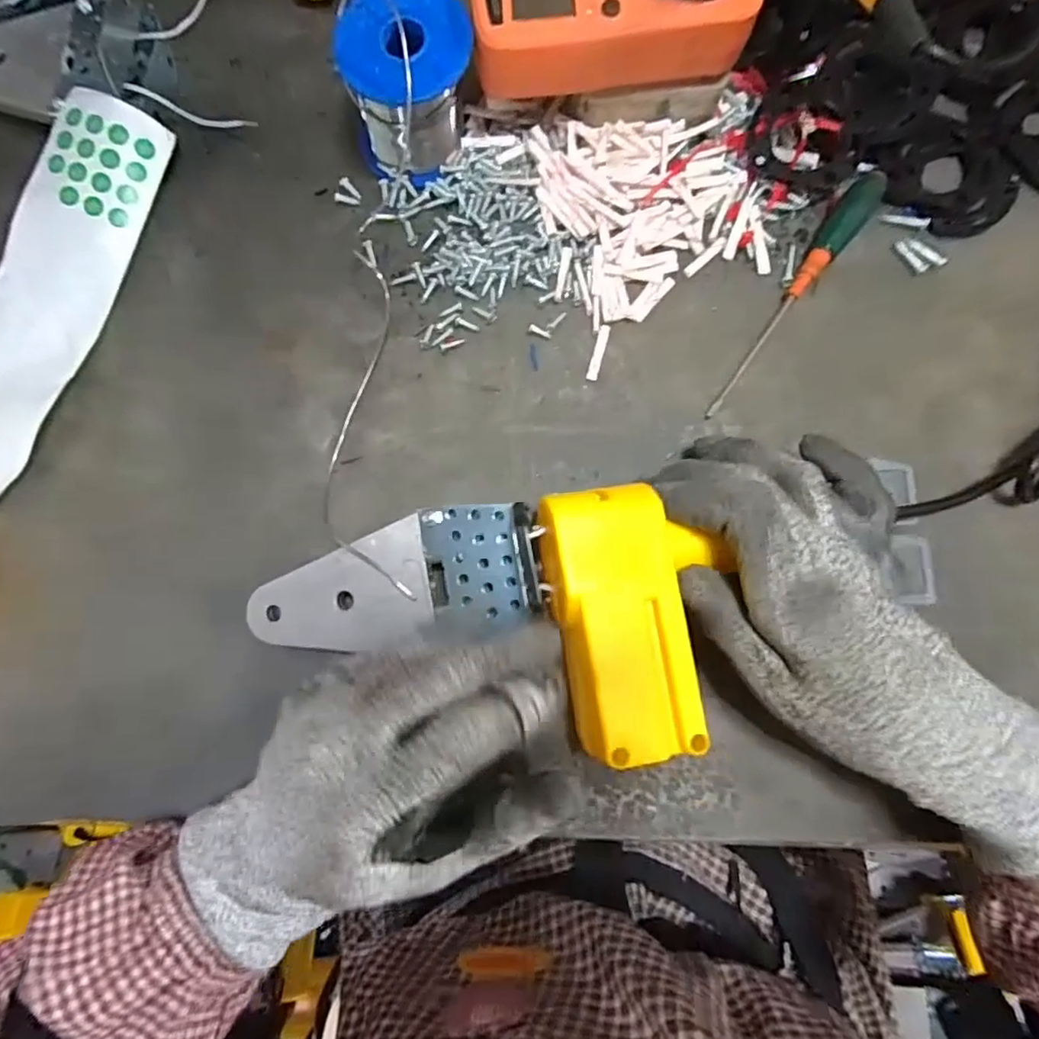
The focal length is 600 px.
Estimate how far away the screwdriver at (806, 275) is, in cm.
30.8
